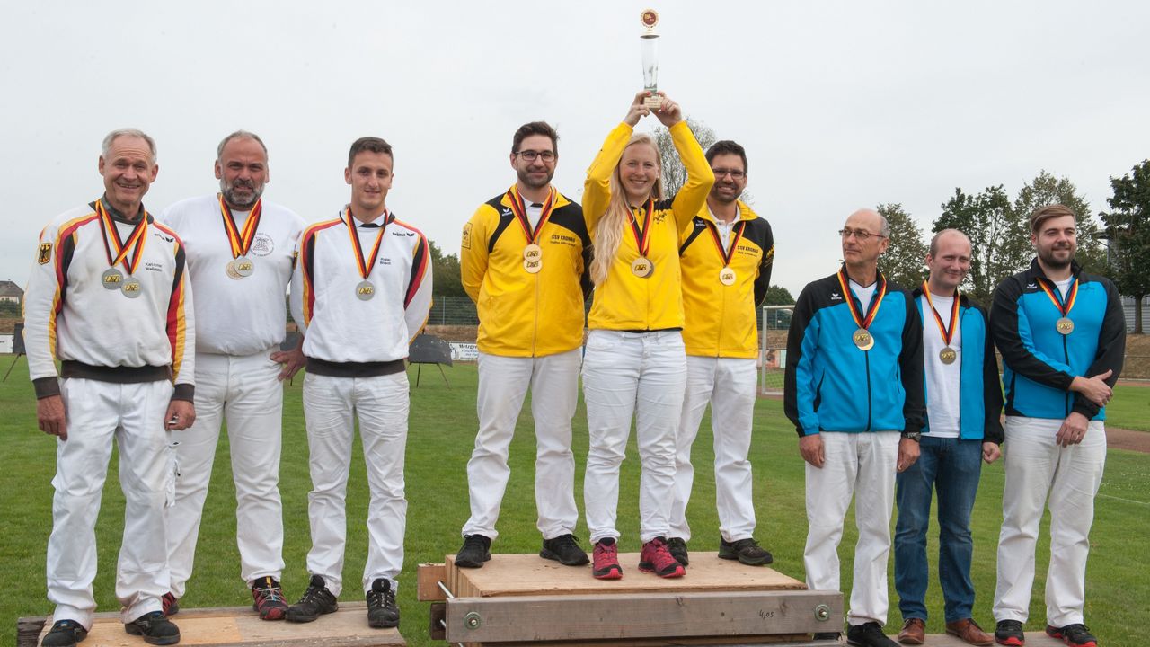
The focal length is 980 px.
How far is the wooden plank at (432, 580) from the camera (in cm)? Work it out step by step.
Edge pixels: (431, 563), (431, 601)
Physical size ≈ 21.8 cm
Size in the image = 601 - 563 = 38 px
Depth = focal length · physical size / size in the image = 980 · 21.8 / 38 = 562.2 cm
